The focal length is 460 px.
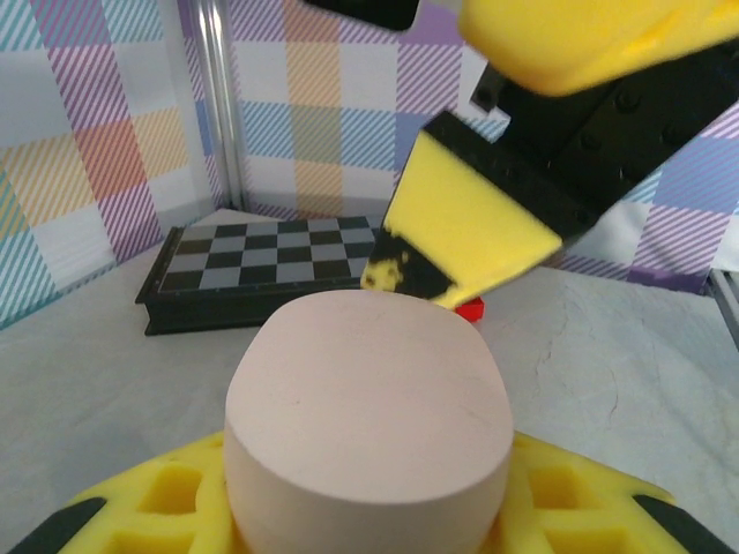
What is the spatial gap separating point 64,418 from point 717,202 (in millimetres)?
731

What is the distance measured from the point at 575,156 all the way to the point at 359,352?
0.359ft

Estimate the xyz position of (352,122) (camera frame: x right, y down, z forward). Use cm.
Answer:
(-1.5, -23.5, 68.4)

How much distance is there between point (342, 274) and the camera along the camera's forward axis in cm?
49.1

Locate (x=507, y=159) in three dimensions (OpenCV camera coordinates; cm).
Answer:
(4.7, -3.9, 14.8)

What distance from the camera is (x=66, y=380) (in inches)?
16.10

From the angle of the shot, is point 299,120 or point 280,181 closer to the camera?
point 299,120

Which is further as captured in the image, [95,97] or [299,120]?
[299,120]

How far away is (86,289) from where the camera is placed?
0.545 m

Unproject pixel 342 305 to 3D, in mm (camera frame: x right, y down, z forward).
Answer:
(-4, 5, 82)

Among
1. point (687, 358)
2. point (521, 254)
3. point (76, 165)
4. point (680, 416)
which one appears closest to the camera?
point (521, 254)

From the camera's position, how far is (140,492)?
0.062m

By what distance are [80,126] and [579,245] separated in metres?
0.664

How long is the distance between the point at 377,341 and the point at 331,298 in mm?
16

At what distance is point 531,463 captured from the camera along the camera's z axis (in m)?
0.068

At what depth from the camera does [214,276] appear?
48.6 centimetres

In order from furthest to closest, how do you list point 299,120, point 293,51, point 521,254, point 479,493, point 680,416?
point 299,120 > point 293,51 > point 680,416 > point 521,254 > point 479,493

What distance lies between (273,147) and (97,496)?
74.7 cm

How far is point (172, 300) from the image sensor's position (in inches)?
17.73

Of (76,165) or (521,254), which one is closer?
(521,254)

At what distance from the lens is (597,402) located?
1.264ft

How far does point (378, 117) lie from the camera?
26.15 inches

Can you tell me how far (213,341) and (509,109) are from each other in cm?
38.4
